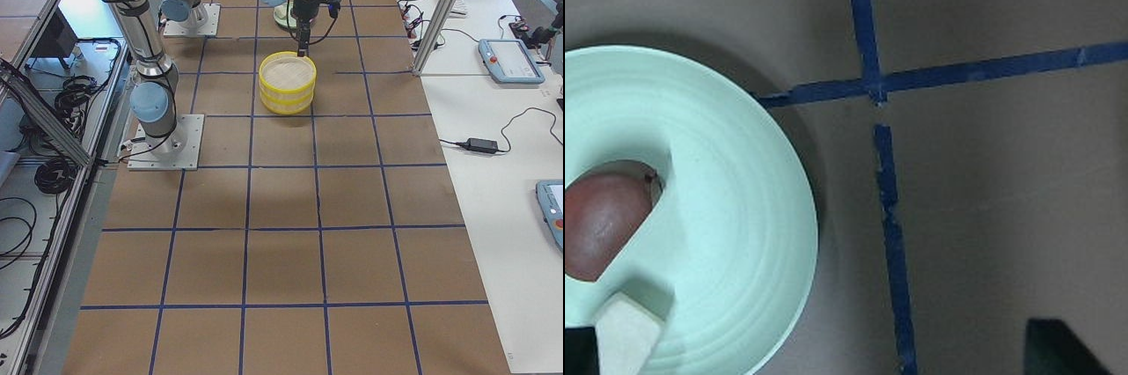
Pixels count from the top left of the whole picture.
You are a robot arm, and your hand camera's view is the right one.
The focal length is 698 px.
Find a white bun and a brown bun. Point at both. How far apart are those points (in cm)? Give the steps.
White bun: pixel (630, 340), depth ≈ 38.6 cm
Brown bun: pixel (600, 225), depth ≈ 35.4 cm
Gap across the image ≈ 7.1 cm
Depth gap = 38.6 - 35.4 = 3.2 cm
Distance = sqrt(gap across the image^2 + depth gap^2) = sqrt(7.1^2 + 3.2^2) = 7.8 cm
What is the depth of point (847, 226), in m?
0.397
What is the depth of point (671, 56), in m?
0.373
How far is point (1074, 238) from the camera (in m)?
0.393
